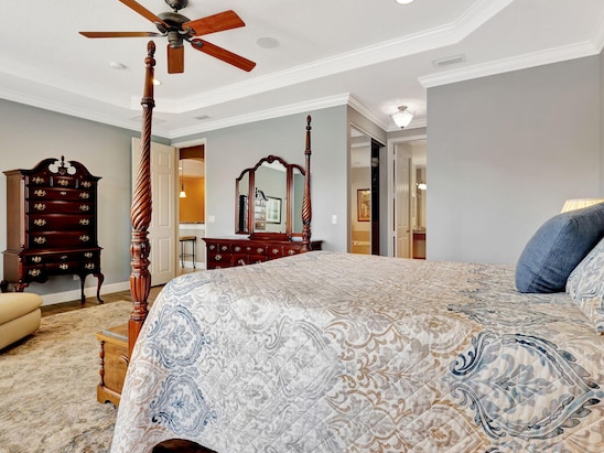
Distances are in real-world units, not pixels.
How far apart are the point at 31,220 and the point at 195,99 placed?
7.98 ft

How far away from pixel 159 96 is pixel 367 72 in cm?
286

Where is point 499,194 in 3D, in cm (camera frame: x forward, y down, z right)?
(319, -32, 197)

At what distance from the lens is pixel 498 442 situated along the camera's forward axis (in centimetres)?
81

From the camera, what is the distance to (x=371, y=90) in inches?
152

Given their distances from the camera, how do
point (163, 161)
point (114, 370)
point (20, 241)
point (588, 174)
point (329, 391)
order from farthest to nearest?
1. point (163, 161)
2. point (20, 241)
3. point (588, 174)
4. point (114, 370)
5. point (329, 391)

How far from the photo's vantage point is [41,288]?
172 inches

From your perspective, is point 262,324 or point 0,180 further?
point 0,180

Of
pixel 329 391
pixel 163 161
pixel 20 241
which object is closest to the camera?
pixel 329 391

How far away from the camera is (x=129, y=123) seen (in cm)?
523

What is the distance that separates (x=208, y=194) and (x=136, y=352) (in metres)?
4.17

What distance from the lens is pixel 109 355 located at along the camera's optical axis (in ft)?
6.45

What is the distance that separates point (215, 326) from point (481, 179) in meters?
3.08

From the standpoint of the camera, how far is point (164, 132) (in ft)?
18.7

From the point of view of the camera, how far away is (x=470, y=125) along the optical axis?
3337 mm

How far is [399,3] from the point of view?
8.18 feet

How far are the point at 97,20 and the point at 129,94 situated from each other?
5.60ft

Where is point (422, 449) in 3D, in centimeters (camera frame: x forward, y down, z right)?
(90, 61, 33)

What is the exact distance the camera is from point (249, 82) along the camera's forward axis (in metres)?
3.98

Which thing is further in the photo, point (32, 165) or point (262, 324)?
point (32, 165)

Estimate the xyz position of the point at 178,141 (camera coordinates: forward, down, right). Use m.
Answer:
(5.77, -1.47, -2.14)

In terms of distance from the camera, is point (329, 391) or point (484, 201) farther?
point (484, 201)

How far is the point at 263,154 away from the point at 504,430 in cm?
434
